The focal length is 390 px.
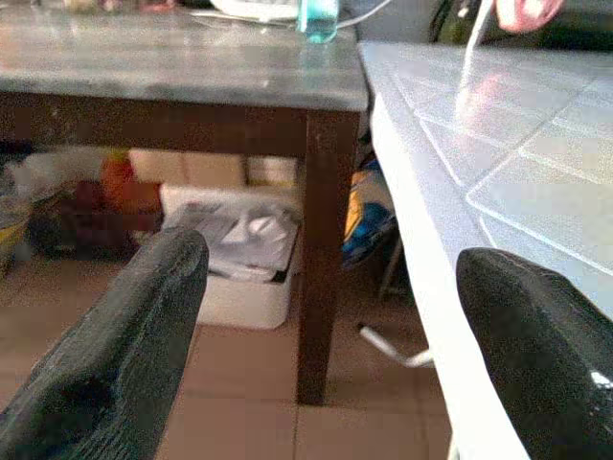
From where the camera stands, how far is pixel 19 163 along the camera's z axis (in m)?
1.069

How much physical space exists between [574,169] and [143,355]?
1.043 ft

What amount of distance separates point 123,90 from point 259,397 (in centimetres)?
70.1

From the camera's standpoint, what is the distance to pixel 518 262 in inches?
3.48

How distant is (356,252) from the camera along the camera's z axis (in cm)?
95.3

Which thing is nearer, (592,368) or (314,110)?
(592,368)

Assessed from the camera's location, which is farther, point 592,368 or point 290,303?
point 290,303

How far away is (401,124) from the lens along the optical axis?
0.349 metres

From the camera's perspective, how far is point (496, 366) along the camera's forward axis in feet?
0.276

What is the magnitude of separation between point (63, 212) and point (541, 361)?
128.3 cm

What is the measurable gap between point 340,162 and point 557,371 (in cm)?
43.1

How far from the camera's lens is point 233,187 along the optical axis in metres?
1.030

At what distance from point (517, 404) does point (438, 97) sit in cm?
39.9

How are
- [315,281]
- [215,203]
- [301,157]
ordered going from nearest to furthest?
[301,157] < [315,281] < [215,203]

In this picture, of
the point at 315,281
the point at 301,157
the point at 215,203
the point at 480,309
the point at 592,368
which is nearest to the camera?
the point at 592,368

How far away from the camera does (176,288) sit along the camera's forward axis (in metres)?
0.078

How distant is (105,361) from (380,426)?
0.893 metres

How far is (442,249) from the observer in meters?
0.197

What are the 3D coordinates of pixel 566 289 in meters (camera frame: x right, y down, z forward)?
(0.050, 0.012, 0.075)

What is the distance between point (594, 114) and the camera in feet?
1.311

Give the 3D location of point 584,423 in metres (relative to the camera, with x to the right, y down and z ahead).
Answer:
(0.043, 0.030, 0.060)

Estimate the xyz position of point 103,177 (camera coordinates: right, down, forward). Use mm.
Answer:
(-581, -148, 1088)

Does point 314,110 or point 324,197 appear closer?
point 314,110
